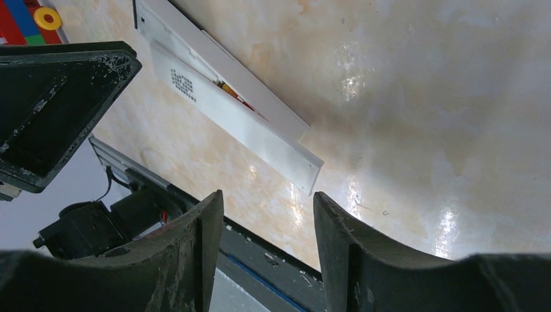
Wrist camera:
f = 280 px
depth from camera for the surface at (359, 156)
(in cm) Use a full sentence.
The surface at (359, 156) is at a depth of 15.5 cm.
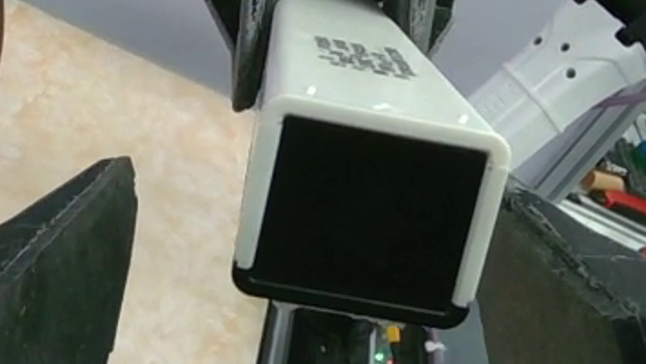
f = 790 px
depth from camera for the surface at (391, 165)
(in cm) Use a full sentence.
The surface at (391, 165) is at a depth of 9.0 cm.
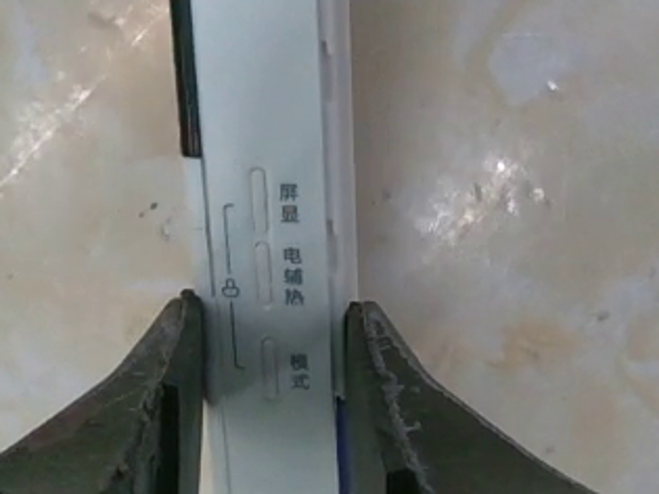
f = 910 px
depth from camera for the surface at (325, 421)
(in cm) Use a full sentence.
The surface at (325, 421) is at a depth of 14.4 cm.
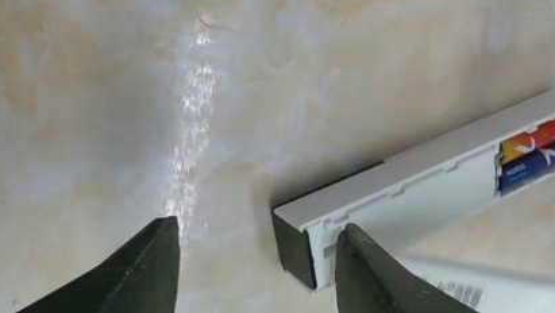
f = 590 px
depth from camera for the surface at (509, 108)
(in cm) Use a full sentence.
The surface at (509, 108) is at a depth of 26.1 cm.
